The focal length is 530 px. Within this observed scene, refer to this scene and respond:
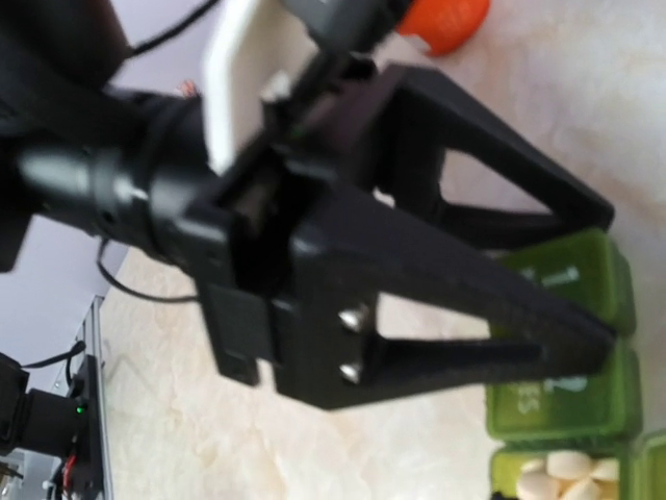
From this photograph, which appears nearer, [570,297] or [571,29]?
[570,297]

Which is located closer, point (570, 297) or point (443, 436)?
point (570, 297)

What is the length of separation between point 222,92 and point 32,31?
5.6 cm

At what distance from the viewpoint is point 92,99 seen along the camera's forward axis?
145mm

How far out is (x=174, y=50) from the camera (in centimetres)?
58.7

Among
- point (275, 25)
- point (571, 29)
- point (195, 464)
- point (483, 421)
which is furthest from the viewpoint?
point (195, 464)

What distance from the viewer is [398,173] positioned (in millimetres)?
179

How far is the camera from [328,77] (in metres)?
0.151

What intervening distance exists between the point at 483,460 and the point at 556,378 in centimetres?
5.4

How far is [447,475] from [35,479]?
2.125ft

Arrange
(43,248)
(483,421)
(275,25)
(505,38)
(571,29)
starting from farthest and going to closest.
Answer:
(43,248)
(505,38)
(571,29)
(483,421)
(275,25)

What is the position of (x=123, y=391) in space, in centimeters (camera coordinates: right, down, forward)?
(-19.0, 13.1, 46.7)

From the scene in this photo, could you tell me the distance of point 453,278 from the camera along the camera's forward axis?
0.110 m

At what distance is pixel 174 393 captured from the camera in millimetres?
376

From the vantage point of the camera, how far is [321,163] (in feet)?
0.415

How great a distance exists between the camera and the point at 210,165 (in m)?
0.145

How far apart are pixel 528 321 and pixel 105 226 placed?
13.3cm

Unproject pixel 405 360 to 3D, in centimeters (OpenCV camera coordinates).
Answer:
(2.1, 3.0, 14.0)

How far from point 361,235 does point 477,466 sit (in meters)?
0.105

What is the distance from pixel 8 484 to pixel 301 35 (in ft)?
2.839

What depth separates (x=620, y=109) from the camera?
0.572 ft

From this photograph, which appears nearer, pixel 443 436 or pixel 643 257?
pixel 643 257

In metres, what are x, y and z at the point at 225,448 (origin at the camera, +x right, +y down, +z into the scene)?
(-0.059, 0.114, 0.292)
